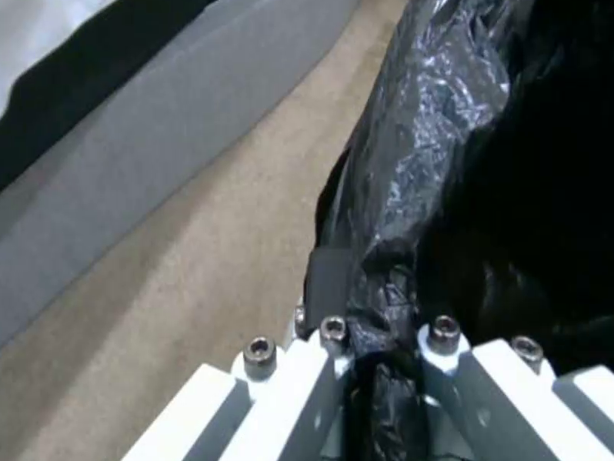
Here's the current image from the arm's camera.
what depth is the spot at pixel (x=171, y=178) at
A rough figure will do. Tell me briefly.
Estimated at 63 centimeters.
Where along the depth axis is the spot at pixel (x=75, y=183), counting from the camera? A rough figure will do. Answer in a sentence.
I'd say 49 centimeters.
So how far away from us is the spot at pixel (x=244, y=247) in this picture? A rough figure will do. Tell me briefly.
Approximately 60 centimeters.
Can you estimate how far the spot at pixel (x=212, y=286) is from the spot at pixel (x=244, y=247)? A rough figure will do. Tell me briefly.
Roughly 7 centimeters.
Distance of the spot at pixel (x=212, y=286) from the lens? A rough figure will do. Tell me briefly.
56 centimeters or so.
